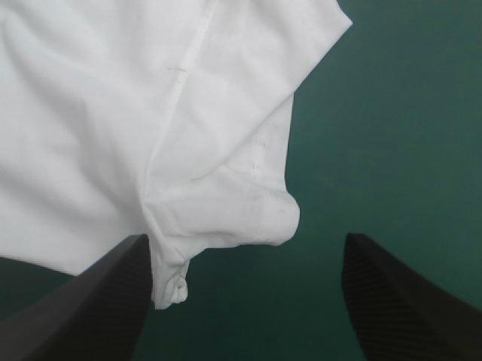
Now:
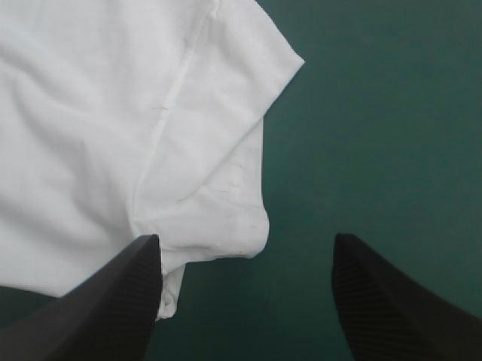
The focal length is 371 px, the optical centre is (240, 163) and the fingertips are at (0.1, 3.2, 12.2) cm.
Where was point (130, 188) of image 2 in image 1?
[141, 163]
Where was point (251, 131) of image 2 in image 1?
[282, 104]
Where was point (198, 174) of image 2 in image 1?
[219, 151]
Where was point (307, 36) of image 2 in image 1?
out of view
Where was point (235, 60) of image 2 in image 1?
[270, 15]
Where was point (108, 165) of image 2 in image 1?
[115, 134]
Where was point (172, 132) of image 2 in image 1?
[190, 100]
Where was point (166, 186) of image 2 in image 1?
[182, 163]
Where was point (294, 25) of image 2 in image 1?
out of view
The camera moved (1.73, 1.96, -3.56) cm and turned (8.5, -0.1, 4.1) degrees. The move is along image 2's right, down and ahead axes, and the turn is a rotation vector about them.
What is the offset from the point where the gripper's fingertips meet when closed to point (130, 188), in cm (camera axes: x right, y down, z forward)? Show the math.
Same point in image 1: (141, 163)
Lens distortion: small
Without the rotation = (141, 163) rotated by (-8.5, 0.1, -4.1) degrees = (143, 226)
Parallax in y = 226 - 188 = 38 px
Pixels from centre = 226 - 163 = 63 px
Depth = (focal length * move down - pixels from centre * move ahead) / parallax = (371 * 1.96 - 63 * (-3.56)) / 38 = (727.16 - (-224.28)) / 38 = 951.44 / 38 = 25.0 cm
Right of the camera = (x - centre x) * depth / focal length = (130 - 240) * 25.0 / 371 = -7.4 cm
Down from the camera = (y - centre y) * depth / focal length = (188 - 163) * 25.0 / 371 = 1.7 cm
Offset = (right, down, depth) - fingertips = (-7.4, 1.7, 25.0) - (0.1, 3.2, 12.2) = (-7.5, -1.5, 12.8) cm
Between the fingers? no
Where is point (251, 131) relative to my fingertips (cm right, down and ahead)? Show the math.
Same point in image 1: (282, 104)
Lens distortion: small
Without the rotation = (282, 104) rotated by (-8.5, 0.1, -4.1) degrees = (280, 157)
Parallax in x = 280 - 251 = 29 px
Pixels from centre = 280 - 240 = 40 px
Depth = (focal length * move right - pixels from centre * move ahead) / parallax = (371 * 1.73 - 40 * (-3.56)) / 29 = (641.83 - (-142.4)) / 29 = 784.23 / 29 = 27.0 cm
Right of the camera = (x - centre x) * depth / focal length = (251 - 240) * 27.0 / 371 = 0.8 cm
Down from the camera = (y - centre y) * depth / focal length = (131 - 163) * 27.0 / 371 = -2.3 cm
Offset = (right, down, depth) - fingertips = (0.8, -2.3, 27.0) - (0.1, 3.2, 12.2) = (0.7, -5.5, 14.8) cm
Between the fingers? no
